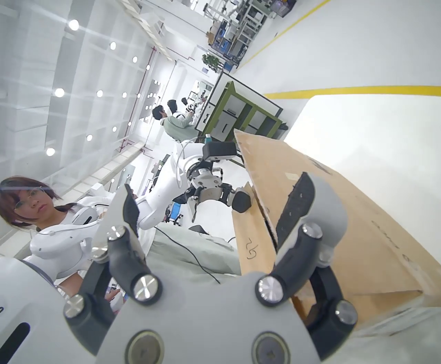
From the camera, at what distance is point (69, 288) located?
0.610 meters

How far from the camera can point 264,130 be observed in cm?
178.5

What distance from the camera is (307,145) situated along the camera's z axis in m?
0.508

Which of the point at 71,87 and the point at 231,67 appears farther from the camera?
the point at 231,67

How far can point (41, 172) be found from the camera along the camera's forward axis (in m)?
3.870

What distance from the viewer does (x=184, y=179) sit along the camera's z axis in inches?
19.34

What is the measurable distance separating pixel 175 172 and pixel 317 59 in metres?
2.115

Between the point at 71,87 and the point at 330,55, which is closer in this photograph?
the point at 330,55

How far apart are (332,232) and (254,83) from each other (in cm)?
377.4

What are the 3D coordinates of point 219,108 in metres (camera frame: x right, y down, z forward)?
(0.051, -0.638, 1.587)

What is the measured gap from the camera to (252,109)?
1648mm

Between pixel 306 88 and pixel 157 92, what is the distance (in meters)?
5.852

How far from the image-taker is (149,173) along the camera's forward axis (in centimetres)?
623.0

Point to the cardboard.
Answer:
(361, 224)

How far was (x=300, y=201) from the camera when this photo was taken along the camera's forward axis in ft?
0.281

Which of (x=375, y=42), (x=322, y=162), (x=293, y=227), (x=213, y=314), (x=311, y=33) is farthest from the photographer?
(x=311, y=33)

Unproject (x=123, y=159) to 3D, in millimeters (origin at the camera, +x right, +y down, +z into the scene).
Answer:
(-3450, -544, 6102)

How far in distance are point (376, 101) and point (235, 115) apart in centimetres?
159.7
